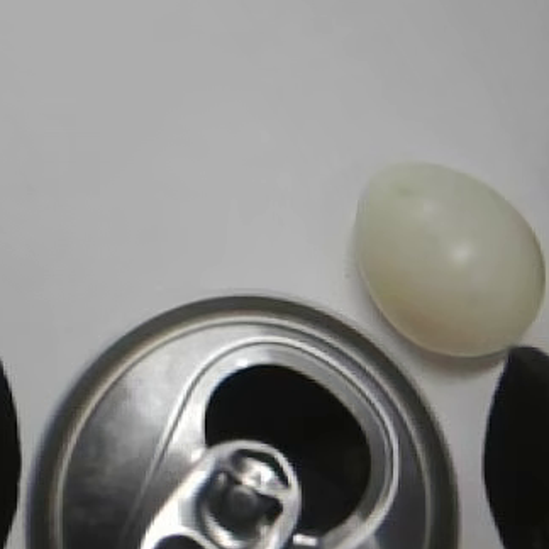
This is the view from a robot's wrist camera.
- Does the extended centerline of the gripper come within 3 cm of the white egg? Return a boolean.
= false
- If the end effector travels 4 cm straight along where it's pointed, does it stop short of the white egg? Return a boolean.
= true
